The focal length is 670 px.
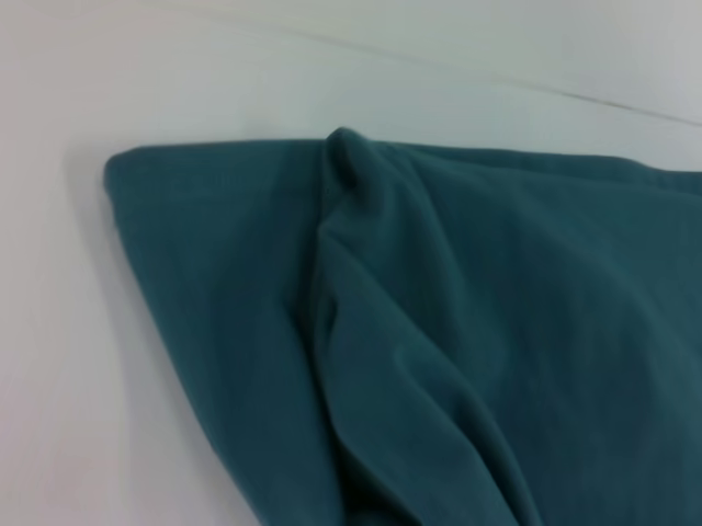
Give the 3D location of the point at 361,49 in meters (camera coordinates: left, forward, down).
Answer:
(-0.009, 0.323, -0.105)

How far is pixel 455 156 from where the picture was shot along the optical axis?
0.31 meters

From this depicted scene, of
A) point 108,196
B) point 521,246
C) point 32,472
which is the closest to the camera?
point 32,472

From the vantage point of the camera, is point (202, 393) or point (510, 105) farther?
point (510, 105)

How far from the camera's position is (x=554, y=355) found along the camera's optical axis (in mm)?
271

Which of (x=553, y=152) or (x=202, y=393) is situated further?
(x=553, y=152)

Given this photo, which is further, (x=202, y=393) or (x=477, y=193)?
(x=477, y=193)

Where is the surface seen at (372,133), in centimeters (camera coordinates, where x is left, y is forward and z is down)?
(-1.3, 29.8, -6.0)

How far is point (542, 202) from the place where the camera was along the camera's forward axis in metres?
0.32

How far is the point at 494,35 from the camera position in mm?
370

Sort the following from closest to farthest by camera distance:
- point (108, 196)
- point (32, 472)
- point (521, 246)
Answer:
1. point (32, 472)
2. point (108, 196)
3. point (521, 246)

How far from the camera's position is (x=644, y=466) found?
262 mm

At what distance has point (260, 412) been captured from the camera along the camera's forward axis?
0.22 metres

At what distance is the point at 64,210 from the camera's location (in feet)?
0.75

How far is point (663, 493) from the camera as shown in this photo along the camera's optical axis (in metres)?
0.26

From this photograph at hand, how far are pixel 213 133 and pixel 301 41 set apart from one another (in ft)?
0.24

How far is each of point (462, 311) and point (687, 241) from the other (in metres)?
0.16

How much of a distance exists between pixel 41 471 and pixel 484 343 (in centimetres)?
15.9

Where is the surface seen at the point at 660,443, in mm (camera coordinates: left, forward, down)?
(-126, 267, 70)

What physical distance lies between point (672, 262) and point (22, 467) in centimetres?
29.8

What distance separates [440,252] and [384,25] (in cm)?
13.7

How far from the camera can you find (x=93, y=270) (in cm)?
22.2

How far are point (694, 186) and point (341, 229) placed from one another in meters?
0.23
